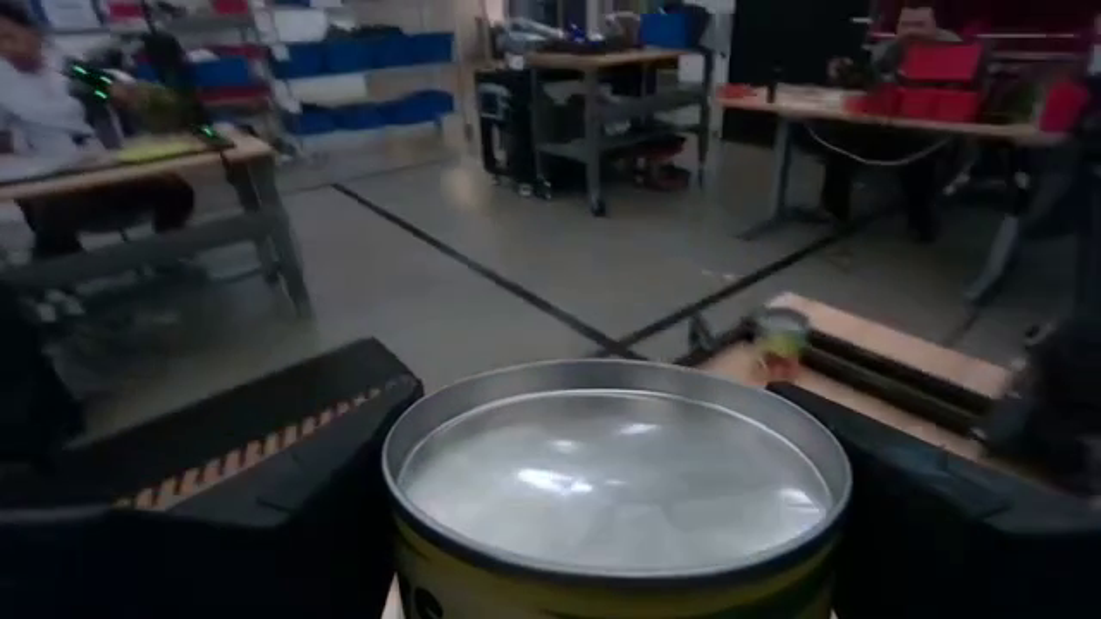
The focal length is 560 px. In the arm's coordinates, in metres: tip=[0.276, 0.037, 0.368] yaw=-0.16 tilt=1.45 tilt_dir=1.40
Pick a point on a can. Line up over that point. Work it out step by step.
Can: at (615, 482)
Going straight down, the gripper lands at: (605, 411)
Offset right in the image ≈ 0.000 m
Offset up in the image ≈ -0.020 m
Image right, in the arm's axes = (cos(yaw), sin(yaw)) = (cos(-0.16), sin(-0.16)) = (0.987, -0.159)
Image up, in the arm's axes = (-sin(yaw), cos(yaw)) = (0.159, 0.987)
Move = offset right × image right + offset up × image up = 0.000 × (0.987, -0.159) + (-0.020) × (0.159, 0.987) = (-0.003, -0.020) m
New position = tip + move = (0.276, 0.037) + (-0.003, -0.020) = (0.273, 0.017) m
Length of the move = √((-0.003)² + (-0.020)²) = 0.02022 m
Already lined up (within 0.02 m)? 0.02022 ≥ 0.02, so no
